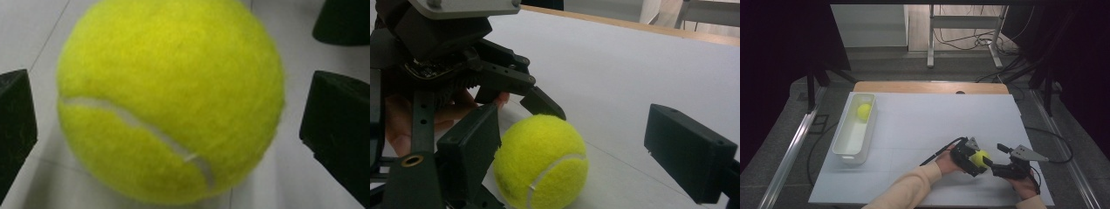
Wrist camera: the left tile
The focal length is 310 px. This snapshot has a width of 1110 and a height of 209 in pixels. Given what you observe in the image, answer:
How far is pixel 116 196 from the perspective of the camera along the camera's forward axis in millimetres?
108

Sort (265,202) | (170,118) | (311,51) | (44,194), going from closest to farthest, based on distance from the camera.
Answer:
1. (170,118)
2. (44,194)
3. (265,202)
4. (311,51)

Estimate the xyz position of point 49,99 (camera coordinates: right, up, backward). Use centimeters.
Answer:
(-5.5, 0.2, -12.0)

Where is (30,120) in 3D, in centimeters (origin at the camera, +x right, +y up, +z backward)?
(-4.3, -0.5, -8.2)

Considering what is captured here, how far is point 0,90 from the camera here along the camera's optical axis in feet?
0.222

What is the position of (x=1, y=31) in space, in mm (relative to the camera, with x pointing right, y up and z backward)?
(-82, 33, -129)

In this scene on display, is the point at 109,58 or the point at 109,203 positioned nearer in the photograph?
the point at 109,58

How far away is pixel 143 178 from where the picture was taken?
0.071 metres

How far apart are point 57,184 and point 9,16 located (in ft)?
0.277

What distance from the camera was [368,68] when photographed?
18.4 cm

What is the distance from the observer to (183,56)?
0.222 feet

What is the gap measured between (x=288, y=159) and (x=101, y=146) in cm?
9.4

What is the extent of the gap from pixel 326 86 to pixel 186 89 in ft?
0.130

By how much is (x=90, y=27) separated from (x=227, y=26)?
0.108 ft

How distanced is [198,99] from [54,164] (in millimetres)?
69

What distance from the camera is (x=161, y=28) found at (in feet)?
0.227

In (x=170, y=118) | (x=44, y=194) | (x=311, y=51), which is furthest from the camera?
(x=311, y=51)

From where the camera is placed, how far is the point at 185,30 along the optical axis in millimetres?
70

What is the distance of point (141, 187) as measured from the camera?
73 mm

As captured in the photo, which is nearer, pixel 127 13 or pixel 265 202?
pixel 127 13

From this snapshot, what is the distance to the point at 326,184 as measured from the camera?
137mm

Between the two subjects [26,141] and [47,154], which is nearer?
[26,141]

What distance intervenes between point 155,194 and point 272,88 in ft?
0.127
